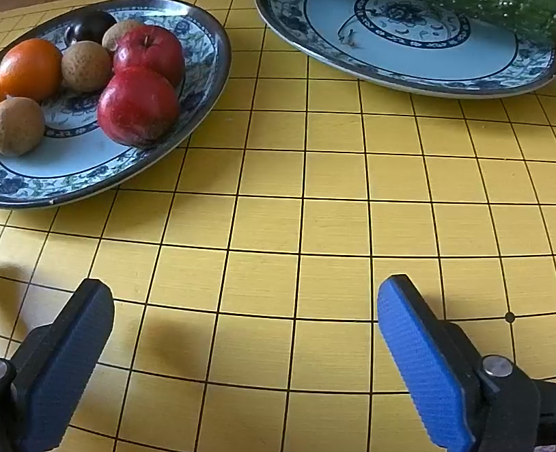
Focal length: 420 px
What's nearer the camera in this picture, the surface at column 550, row 47 or the surface at column 1, row 266? -> That would be the surface at column 1, row 266.
Camera distance of the surface at column 552, row 120 (mm)? -> Close to 167 mm.
For the surface at column 331, row 437 and the surface at column 266, row 98, which is farther from the camera? -> The surface at column 266, row 98 sits farther back.
How far from the camera would you say the surface at column 305, row 113 is (mm)? -> The surface at column 305, row 113 sits about 173 mm away.
Please tell me the depth of the surface at column 10, row 158 as seen from the camera. Give it in mm. -> The camera is 160 mm from the surface at column 10, row 158.
Let me check the distance from the surface at column 552, row 120 to the surface at column 331, row 437. Give it in mm. -> About 170 mm, straight-line.
